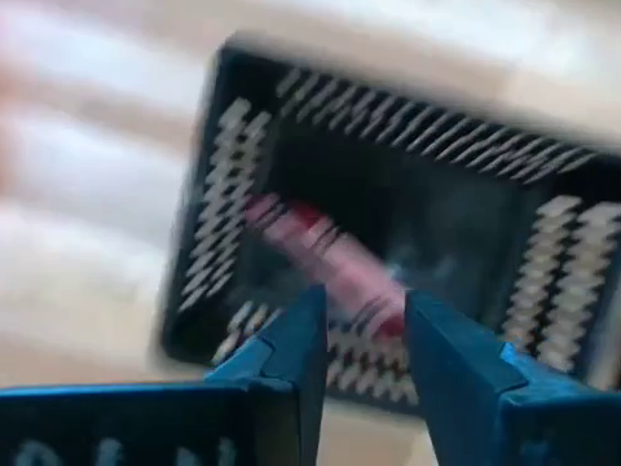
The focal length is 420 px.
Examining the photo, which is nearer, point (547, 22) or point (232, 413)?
point (232, 413)

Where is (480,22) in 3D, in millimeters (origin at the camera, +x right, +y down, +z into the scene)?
(76, -93, 182)

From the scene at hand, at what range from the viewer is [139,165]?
194 mm

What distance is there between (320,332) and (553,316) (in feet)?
0.469

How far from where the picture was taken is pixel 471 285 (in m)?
0.193

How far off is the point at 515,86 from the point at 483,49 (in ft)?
0.072

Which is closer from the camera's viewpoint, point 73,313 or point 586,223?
point 586,223

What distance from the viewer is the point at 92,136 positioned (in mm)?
192

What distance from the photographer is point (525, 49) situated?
0.182m

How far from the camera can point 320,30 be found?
18.5 centimetres

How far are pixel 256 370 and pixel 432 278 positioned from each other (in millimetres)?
146

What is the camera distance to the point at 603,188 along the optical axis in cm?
15.5

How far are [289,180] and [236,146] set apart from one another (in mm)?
43

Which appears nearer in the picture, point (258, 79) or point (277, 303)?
point (258, 79)

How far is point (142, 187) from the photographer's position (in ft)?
0.639

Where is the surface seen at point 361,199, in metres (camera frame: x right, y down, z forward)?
(0.023, -0.015, 0.190)

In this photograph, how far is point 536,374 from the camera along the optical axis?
6.3 cm
